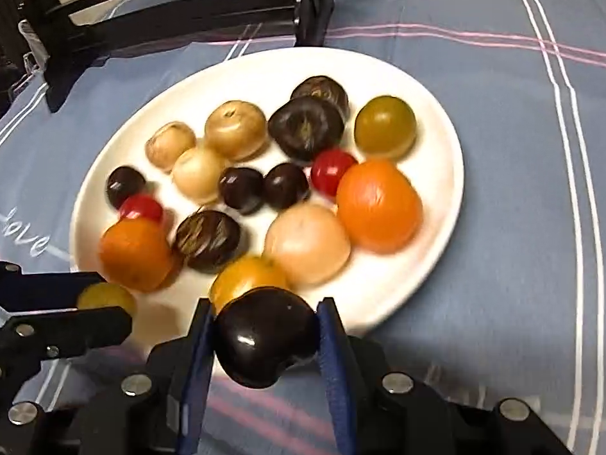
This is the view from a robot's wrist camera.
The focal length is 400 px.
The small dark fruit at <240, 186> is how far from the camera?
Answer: Approximately 23.2 centimetres.
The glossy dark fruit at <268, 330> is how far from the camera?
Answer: Approximately 11.0 centimetres.
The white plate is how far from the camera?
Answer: Approximately 19.0 centimetres.
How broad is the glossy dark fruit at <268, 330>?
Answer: 3.2 centimetres
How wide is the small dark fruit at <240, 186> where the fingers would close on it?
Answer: Best guess: 2.6 centimetres.
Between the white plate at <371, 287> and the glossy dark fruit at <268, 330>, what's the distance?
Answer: Best guess: 9.6 centimetres.
